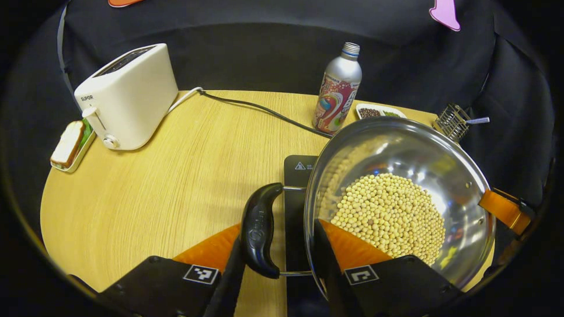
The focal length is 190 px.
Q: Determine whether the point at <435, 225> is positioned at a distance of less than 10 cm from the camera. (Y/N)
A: N
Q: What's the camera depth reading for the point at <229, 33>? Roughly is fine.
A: 38 cm
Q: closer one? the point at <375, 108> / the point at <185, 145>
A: The point at <185, 145>
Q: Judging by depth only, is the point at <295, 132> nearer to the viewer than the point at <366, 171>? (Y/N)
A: N
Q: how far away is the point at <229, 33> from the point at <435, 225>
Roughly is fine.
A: 62 cm
